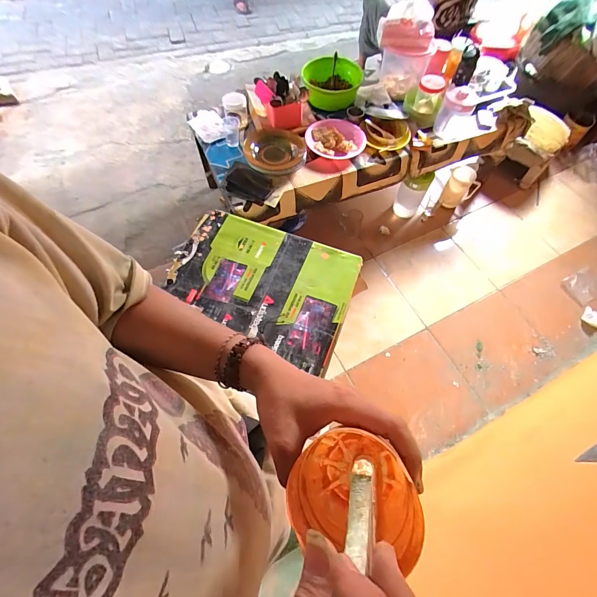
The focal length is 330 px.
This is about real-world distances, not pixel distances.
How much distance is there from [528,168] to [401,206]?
67.0 centimetres

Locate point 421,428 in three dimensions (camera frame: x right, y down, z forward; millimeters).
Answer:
(449, 474, 1200)

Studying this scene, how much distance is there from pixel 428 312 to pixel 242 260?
873 millimetres

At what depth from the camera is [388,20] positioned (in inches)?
48.52

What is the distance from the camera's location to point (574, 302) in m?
1.431

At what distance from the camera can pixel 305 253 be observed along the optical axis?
0.988 meters

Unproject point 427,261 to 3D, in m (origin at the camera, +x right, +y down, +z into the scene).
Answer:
(0.597, -0.169, 1.529)

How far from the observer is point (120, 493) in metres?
0.170

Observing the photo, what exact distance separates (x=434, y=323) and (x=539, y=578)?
85.4 cm

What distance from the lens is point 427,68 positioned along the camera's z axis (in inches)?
54.85

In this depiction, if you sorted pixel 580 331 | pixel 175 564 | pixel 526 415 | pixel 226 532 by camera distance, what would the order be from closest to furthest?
pixel 175 564 < pixel 226 532 < pixel 526 415 < pixel 580 331

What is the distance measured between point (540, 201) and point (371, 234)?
0.940 meters

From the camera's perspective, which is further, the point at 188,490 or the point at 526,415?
the point at 526,415

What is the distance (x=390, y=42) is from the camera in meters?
1.301

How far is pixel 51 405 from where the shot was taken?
15.1 centimetres

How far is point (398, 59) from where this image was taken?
1.362 m

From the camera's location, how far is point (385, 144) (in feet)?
4.215

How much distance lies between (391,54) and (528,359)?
1359mm

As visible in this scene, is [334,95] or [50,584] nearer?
[50,584]

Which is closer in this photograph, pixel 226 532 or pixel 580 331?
pixel 226 532

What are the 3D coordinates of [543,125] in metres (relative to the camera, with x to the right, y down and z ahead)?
(1.147, -0.812, 1.547)

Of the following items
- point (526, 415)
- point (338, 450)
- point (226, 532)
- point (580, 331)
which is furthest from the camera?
point (580, 331)

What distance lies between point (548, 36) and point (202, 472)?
8.170 feet
